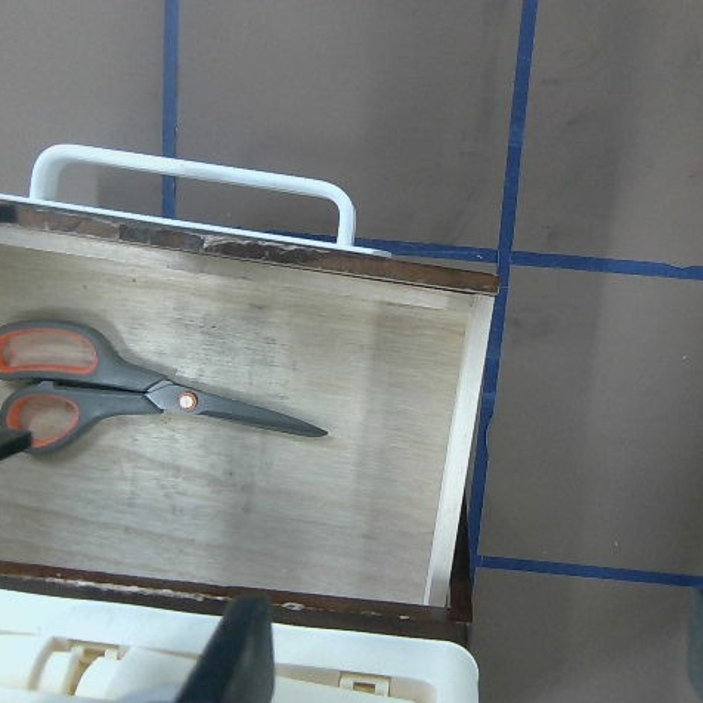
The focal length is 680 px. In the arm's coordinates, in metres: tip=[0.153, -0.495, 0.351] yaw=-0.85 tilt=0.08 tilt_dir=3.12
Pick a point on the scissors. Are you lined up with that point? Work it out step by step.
Scissors: pixel (87, 384)
Going straight down, the gripper lands at: (467, 410)
Gap right in the image ≈ -0.208 m
Gap up in the image ≈ 0.013 m
Image right, in the arm's axes = (cos(yaw), sin(yaw)) = (cos(-0.85), sin(-0.85)) = (0.660, -0.751)
Image up, in the arm's axes = (-sin(yaw), cos(yaw)) = (0.751, 0.660)
Move = gap right × image right + gap up × image up = -0.208 × (0.660, -0.751) + 0.013 × (0.751, 0.660) = (-0.128, 0.165) m
Goal = tip + move = (0.153, -0.495) + (-0.128, 0.165) = (0.025, -0.330) m
Distance to move = √((-0.128)² + 0.165²) = 0.209 m
Lined up (within 0.02 m)? 0.209 ≥ 0.02, so no
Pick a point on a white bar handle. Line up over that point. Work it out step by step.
White bar handle: pixel (55, 158)
Going straight down, the gripper lands at: (467, 410)
Gap right in the image ≈ -0.206 m
Gap up in the image ≈ 0.132 m
Image right, in the arm's axes = (cos(yaw), sin(yaw)) = (cos(-0.85), sin(-0.85)) = (0.660, -0.751)
Image up, in the arm's axes = (-sin(yaw), cos(yaw)) = (0.751, 0.660)
Move = gap right × image right + gap up × image up = -0.206 × (0.660, -0.751) + 0.132 × (0.751, 0.660) = (-0.037, 0.242) m
Goal = tip + move = (0.153, -0.495) + (-0.037, 0.242) = (0.116, -0.253) m
Distance to move = √((-0.037)² + 0.242²) = 0.245 m
Lined up to begin with (within 0.02 m)? 0.245 ≥ 0.02, so no
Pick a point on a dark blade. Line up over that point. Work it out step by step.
Dark blade: pixel (173, 398)
Going straight down, the gripper lands at: (467, 410)
Gap right in the image ≈ -0.163 m
Gap up in the image ≈ 0.004 m
Image right, in the arm's axes = (cos(yaw), sin(yaw)) = (cos(-0.85), sin(-0.85)) = (0.660, -0.751)
Image up, in the arm's axes = (-sin(yaw), cos(yaw)) = (0.751, 0.660)
Move = gap right × image right + gap up × image up = -0.163 × (0.660, -0.751) + 0.004 × (0.751, 0.660) = (-0.105, 0.125) m
Goal = tip + move = (0.153, -0.495) + (-0.105, 0.125) = (0.048, -0.370) m
Distance to move = √((-0.105)² + 0.125²) = 0.163 m
Lined up to begin with (within 0.02 m)? 0.163 ≥ 0.02, so no
